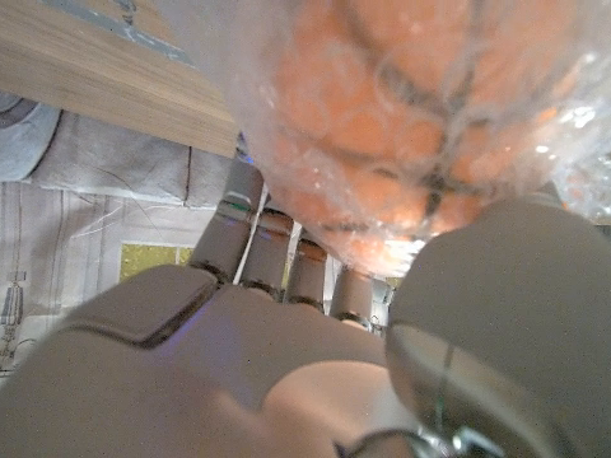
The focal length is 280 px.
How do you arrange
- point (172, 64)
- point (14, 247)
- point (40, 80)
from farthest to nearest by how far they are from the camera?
point (14, 247) → point (40, 80) → point (172, 64)

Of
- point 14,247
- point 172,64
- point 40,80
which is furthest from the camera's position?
point 14,247

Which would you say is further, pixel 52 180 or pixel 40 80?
pixel 52 180

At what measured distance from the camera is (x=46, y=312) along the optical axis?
388mm

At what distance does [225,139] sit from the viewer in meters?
0.397

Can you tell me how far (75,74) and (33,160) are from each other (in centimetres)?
18.9

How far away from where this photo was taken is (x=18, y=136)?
38.0 centimetres

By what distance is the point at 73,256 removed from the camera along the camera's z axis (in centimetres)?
40.5

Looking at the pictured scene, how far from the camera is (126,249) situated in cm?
43.2

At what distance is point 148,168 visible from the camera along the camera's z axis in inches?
17.61

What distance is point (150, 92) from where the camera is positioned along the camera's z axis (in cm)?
28.6

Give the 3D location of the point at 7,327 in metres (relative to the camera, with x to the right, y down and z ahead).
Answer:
(-0.383, 0.118, 0.377)

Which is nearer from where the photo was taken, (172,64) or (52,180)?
(172,64)

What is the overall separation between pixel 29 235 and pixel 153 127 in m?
0.212

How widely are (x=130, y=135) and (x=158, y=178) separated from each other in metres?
0.067

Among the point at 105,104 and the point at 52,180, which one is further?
the point at 52,180

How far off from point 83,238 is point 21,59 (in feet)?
0.725

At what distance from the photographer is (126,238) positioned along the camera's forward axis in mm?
432

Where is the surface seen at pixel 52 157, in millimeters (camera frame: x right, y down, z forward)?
(-336, -88, 396)

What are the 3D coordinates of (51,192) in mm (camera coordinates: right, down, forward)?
(-344, -45, 401)

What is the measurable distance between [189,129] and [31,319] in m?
0.311

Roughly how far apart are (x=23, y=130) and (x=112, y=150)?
3.67 inches

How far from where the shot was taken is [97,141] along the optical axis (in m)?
0.418
